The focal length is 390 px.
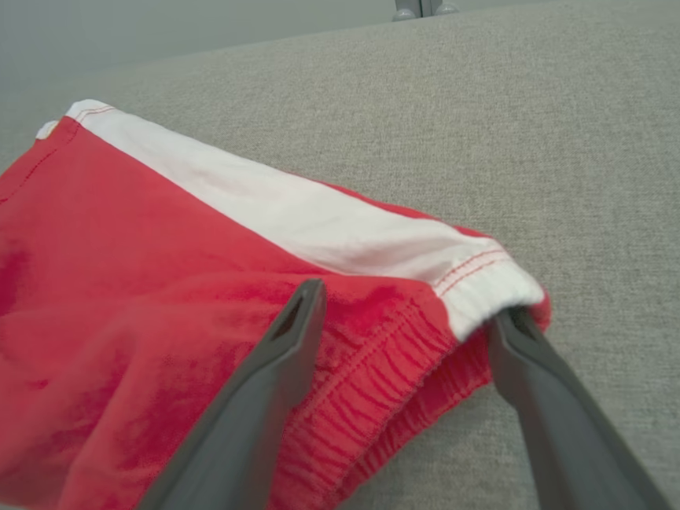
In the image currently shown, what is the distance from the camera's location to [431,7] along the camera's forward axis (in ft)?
1.94

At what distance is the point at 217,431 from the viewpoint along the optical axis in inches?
2.65

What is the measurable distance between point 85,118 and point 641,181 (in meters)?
0.33

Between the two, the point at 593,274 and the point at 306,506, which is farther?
the point at 593,274

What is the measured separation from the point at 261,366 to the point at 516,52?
9.45 inches

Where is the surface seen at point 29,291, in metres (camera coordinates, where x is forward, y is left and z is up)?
(0.194, 0.144, -0.017)

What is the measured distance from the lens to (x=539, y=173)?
0.526 feet

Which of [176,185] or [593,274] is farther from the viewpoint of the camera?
[176,185]

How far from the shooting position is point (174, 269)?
0.17 m

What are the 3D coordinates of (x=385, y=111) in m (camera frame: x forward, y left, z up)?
(0.216, -0.026, 0.080)

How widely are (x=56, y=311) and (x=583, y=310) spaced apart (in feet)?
0.68

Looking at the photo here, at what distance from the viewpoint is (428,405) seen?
112mm

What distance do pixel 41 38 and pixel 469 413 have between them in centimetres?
103.9

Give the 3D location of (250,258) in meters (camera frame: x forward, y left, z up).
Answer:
(0.162, 0.035, -0.002)

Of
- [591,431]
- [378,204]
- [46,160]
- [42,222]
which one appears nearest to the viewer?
[591,431]

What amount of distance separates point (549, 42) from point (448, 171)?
132 mm

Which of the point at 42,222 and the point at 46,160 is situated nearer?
the point at 42,222

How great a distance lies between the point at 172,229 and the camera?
189mm

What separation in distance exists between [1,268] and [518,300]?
0.24 m

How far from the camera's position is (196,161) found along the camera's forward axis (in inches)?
8.27

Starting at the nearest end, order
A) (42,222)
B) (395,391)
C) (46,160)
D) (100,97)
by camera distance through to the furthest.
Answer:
(395,391)
(42,222)
(46,160)
(100,97)

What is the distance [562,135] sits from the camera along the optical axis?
170 millimetres

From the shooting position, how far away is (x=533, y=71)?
0.21m
